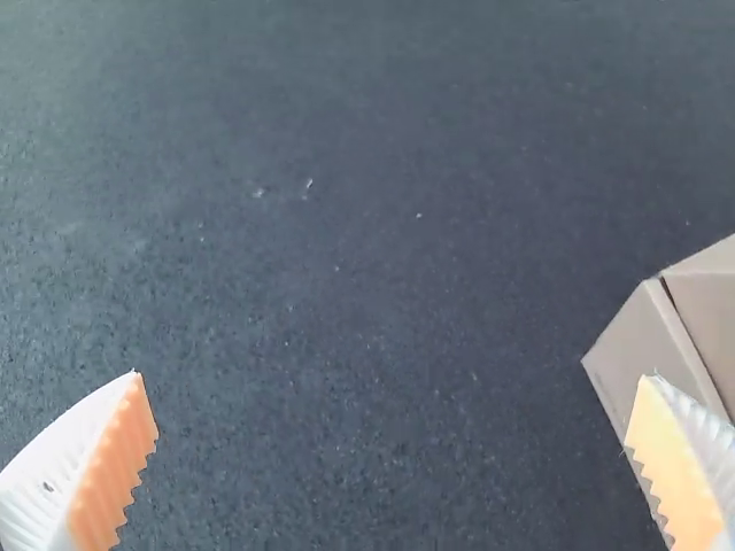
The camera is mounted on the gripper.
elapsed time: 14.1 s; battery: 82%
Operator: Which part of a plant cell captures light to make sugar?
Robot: The chloroplast
Operator: Is point <493, 74> more remote from the camera than point <536, 299>? Return a boolean.
Robot: true
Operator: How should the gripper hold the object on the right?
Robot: Gently, by its flat sides, without crushing it
Operator: Say how much deeper point <381, 176> sits than the box at <671, 320>. Report lengths in m. Leave out the unit.
Robot: 0.125
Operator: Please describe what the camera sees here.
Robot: The view looks down on a dark, speckled surface with a few pale flecks on it. Two ridged gripper fingers, white and orange, come in from the lower corners. Part of a light brown, box-like object shows at the right edge.
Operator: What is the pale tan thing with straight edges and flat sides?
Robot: Part of a cardboard-like box
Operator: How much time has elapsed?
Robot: The elapsed time is 14.1 seconds.
